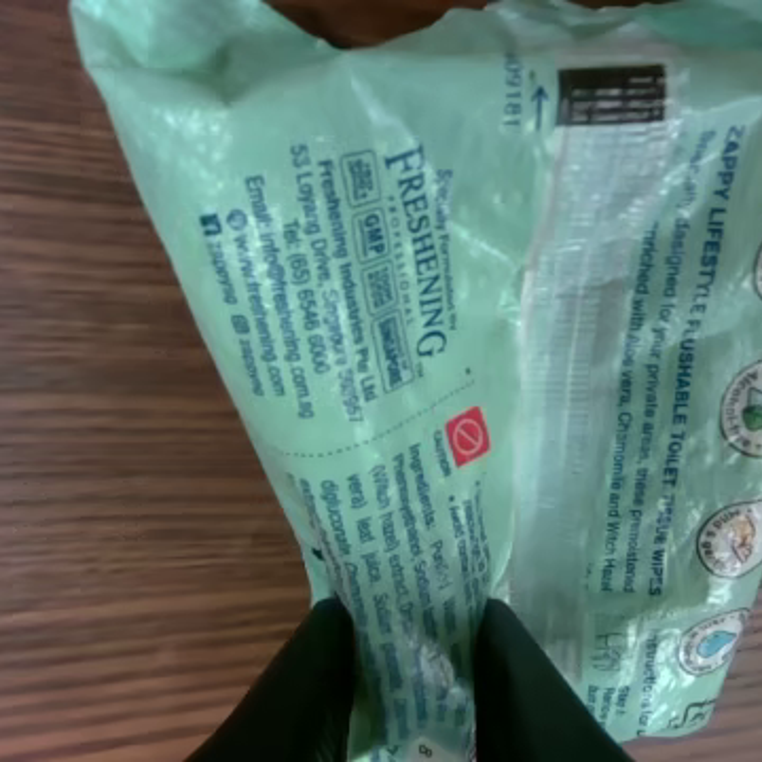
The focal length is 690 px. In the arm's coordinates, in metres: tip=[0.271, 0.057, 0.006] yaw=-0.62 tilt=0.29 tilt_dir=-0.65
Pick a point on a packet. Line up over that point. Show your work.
Packet: pixel (496, 210)
Spot straight below the gripper: (410, 631)
Gap right in the picture ~ 0.011 m
Gap up in the picture ~ 0.057 m
Picture right, in the arm's axes = (cos(yaw), sin(yaw)) = (cos(-0.62), sin(-0.62)) = (0.814, -0.581)
Picture up, in the arm's axes = (-sin(yaw), cos(yaw)) = (0.581, 0.814)
Move = gap right * picture right + gap up * picture up = 0.011 * (0.814, -0.581) + 0.057 * (0.581, 0.814) = (0.042, 0.040) m
New position = tip + move = (0.271, 0.057) + (0.042, 0.040) = (0.313, 0.097) m
Length of the move = sqrt(0.042**2 + 0.040**2) = 0.058 m
Lined up to begin with (within 0.02 m)? 0.058 >= 0.02, so no
